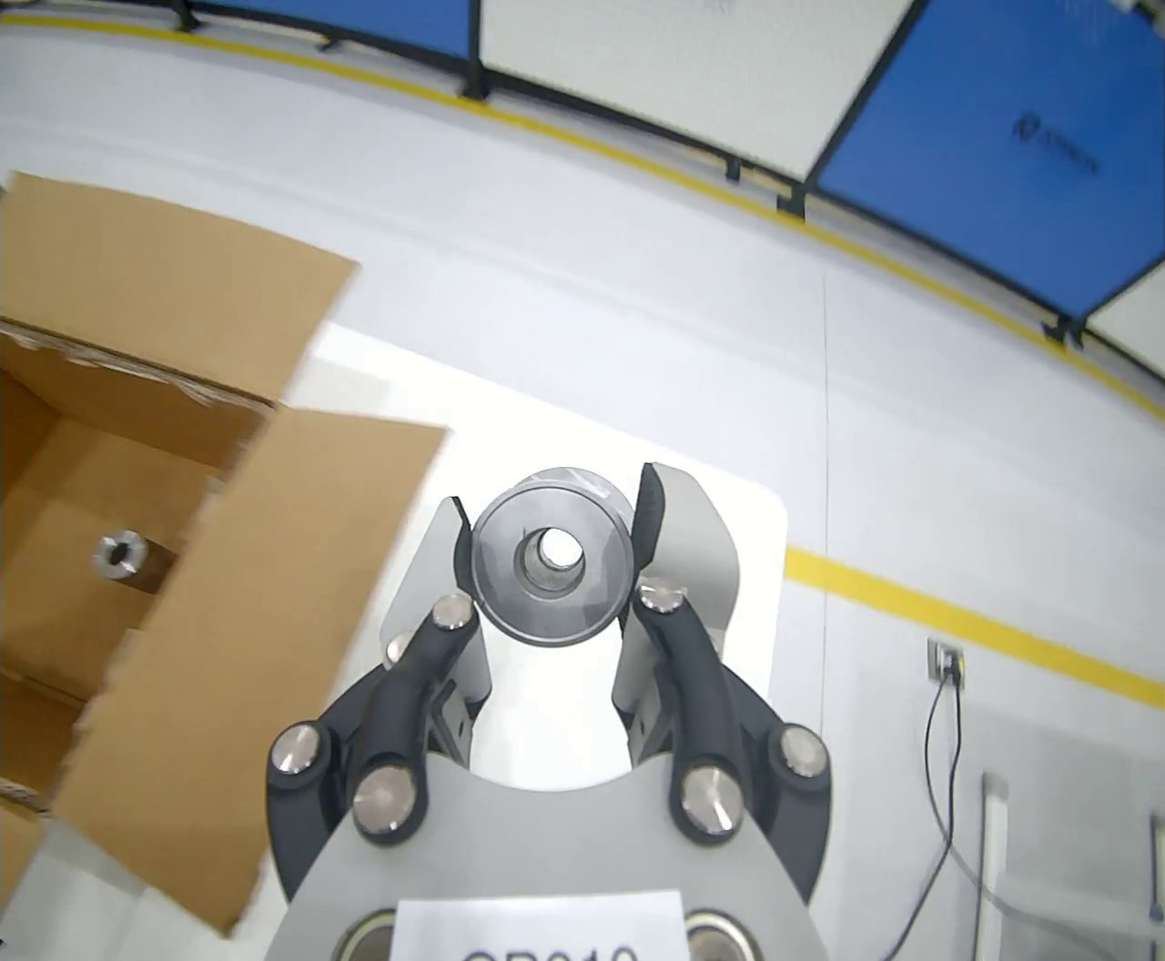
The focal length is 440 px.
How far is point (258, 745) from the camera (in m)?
0.171
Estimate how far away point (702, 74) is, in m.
1.570
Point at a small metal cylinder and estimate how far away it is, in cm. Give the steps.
Pixel: (127, 559)
Edge pixels: (120, 583), (143, 538)
Size in the image = sqrt((143 - 120)^2 + (583 - 538)^2) = 51 px
Real size: about 3.4 cm
Depth = focal length * real size / size in the image = 440 * 3.4 / 51 = 29.3 cm
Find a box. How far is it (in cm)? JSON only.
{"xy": [156, 331], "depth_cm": 26.8}
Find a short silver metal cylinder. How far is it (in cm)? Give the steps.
Pixel: (543, 599)
Edge pixels: (548, 469), (557, 645)
Size in the image = sqrt((557 - 548)^2 + (645 - 469)^2) = 176 px
Real size: about 4.2 cm
Depth = focal length * real size / size in the image = 440 * 4.2 / 176 = 10.5 cm
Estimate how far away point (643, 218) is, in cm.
163.5
